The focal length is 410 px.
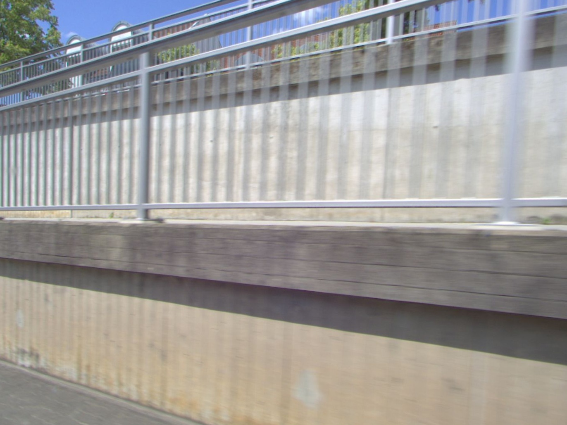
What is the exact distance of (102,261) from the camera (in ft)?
9.94

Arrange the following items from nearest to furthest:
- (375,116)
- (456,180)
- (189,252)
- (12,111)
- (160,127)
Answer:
1. (375,116)
2. (189,252)
3. (160,127)
4. (12,111)
5. (456,180)

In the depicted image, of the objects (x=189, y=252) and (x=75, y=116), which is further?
(x=75, y=116)

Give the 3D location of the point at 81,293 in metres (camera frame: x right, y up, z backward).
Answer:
(-1.70, -0.66, -3.32)

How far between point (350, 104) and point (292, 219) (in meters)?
4.21

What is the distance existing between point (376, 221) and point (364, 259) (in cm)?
386

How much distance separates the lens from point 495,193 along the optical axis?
510 centimetres

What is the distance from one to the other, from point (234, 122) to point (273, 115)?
0.30m

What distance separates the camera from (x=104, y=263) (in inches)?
119

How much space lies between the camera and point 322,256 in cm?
216

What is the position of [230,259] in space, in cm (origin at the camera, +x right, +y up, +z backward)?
(-33, -28, -247)

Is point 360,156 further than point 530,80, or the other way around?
point 360,156

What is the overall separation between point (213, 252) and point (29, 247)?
208 centimetres

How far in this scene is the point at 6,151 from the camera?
13.5 ft

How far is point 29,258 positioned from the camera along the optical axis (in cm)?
351

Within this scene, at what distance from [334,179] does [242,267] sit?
3904mm

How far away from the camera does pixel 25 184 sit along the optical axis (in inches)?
155

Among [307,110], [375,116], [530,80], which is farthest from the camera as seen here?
[307,110]

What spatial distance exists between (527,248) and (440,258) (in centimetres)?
34

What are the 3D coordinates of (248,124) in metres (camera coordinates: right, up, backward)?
(-0.22, 0.54, -2.59)

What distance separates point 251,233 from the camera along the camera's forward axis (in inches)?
94.0

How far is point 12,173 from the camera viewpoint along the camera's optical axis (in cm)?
412

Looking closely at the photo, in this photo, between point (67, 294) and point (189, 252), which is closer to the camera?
point (189, 252)
